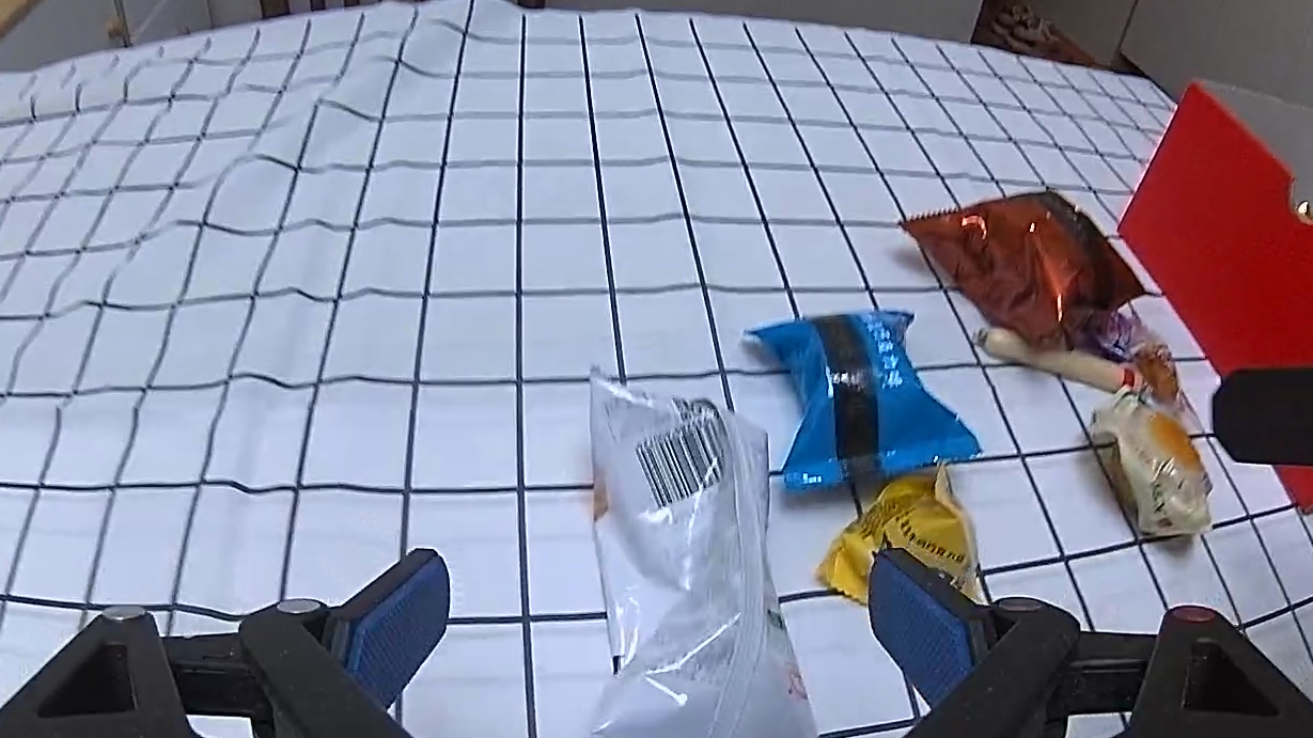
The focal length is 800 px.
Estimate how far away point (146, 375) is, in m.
0.268
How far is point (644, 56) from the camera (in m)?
0.470
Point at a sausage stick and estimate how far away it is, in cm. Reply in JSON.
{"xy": [1054, 361], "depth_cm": 31.9}
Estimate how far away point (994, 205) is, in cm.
32.3
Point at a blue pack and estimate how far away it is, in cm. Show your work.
Pixel: (857, 402)
Edge pixels: (847, 314), (885, 477)
Span in the image = √((885 − 847)² + (477 − 314)²) = 167 px
Actual span ≈ 5.8 cm
Distance = focal length × actual span ÷ span in the image = 800 × 5.8 ÷ 167 = 27.8 cm
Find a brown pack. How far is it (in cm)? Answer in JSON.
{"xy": [1028, 268], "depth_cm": 30.5}
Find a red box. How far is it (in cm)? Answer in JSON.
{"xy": [1257, 268], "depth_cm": 30.8}
